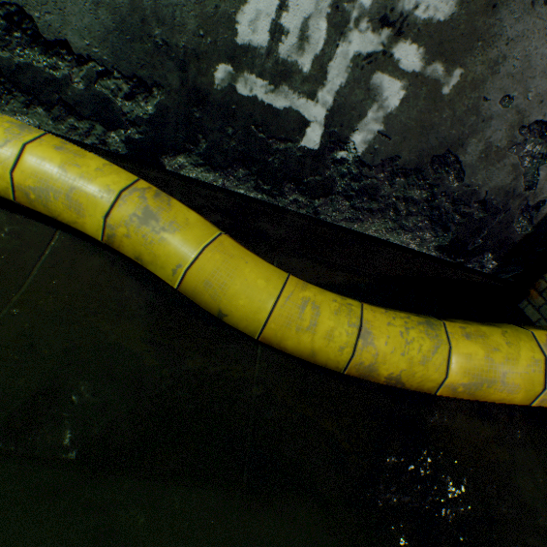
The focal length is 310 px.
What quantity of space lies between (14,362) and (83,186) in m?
0.85

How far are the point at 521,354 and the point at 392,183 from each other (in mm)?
1191

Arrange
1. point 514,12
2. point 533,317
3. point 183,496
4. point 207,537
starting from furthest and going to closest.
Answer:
point 533,317 > point 514,12 > point 183,496 > point 207,537

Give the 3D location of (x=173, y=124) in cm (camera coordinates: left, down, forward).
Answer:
(57, -86, 183)

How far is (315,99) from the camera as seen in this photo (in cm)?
173

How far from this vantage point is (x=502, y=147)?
6.02 ft

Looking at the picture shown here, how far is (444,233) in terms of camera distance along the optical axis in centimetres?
220

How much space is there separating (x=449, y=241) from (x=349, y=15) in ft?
5.08

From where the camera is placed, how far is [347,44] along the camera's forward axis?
1573 mm

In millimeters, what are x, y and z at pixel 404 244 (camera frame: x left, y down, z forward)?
(-967, -212, 2263)

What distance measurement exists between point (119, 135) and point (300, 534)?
228 centimetres

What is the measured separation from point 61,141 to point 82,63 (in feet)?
1.47

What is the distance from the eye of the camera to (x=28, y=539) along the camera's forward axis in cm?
107

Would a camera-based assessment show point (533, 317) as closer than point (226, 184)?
No

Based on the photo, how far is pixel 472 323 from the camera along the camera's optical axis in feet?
5.39

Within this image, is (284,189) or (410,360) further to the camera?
(284,189)

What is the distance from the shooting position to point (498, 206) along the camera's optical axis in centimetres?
206

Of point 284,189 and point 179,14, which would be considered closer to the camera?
point 179,14

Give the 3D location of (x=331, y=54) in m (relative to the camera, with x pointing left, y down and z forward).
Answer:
(-0.30, -1.12, 1.60)

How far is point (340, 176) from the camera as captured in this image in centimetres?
198

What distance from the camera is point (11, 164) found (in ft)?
4.88

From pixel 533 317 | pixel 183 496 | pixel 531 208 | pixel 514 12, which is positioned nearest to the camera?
pixel 183 496

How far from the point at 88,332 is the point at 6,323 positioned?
0.34 meters
